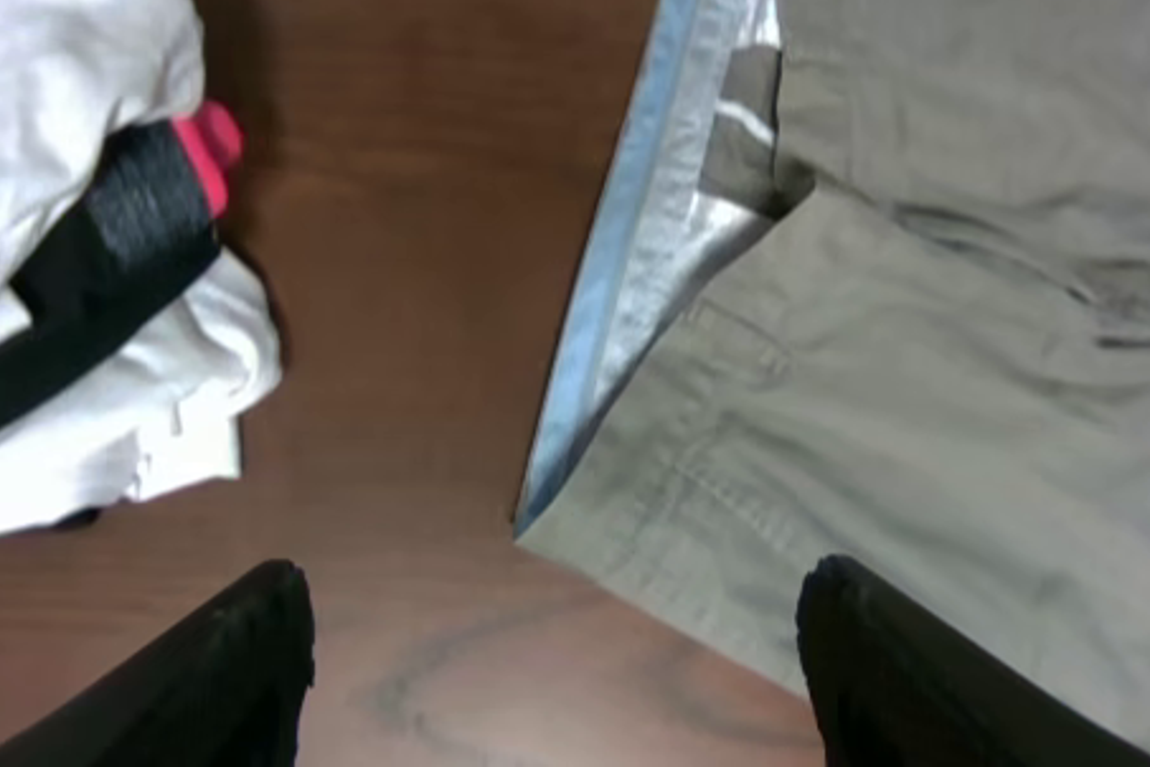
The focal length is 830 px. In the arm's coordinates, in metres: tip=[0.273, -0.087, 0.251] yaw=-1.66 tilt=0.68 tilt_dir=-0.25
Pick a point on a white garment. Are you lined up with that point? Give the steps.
White garment: pixel (133, 438)
Going straight down, the gripper lands at: (477, 520)
Error right in the picture ≈ -0.131 m
Error up in the picture ≈ 0.030 m
Picture right, in the arm's axes = (cos(yaw), sin(yaw)) = (cos(-1.66), sin(-1.66)) = (-0.089, -0.996)
Picture up, in the arm's axes = (-sin(yaw), cos(yaw)) = (0.996, -0.089)
Move = error right × picture right + error up × picture up = -0.131 × (-0.089, -0.996) + 0.030 × (0.996, -0.089) = (0.042, 0.128) m
Goal = tip + move = (0.273, -0.087) + (0.042, 0.128) = (0.315, 0.041) m
Length of the move = √(0.042² + 0.128²) = 0.135 m
Lined up (within 0.02 m)? 0.135 ≥ 0.02, so no
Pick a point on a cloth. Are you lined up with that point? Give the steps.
Cloth: pixel (1006, 389)
Going straight down, the gripper lands at: (477, 520)
Error right in the picture ≈ 0.249 m
Error up in the picture ≈ 0.060 m
Picture right, in the arm's axes = (cos(yaw), sin(yaw)) = (cos(-1.66), sin(-1.66)) = (-0.089, -0.996)
Picture up, in the arm's axes = (-sin(yaw), cos(yaw)) = (0.996, -0.089)
Move = error right × picture right + error up × picture up = 0.249 × (-0.089, -0.996) + 0.060 × (0.996, -0.089) = (0.038, -0.253) m
Goal = tip + move = (0.273, -0.087) + (0.038, -0.253) = (0.311, -0.340) m
Length of the move = √(0.038² + (-0.253)²) = 0.256 m
Lined up (within 0.02 m)? 0.256 ≥ 0.02, so no
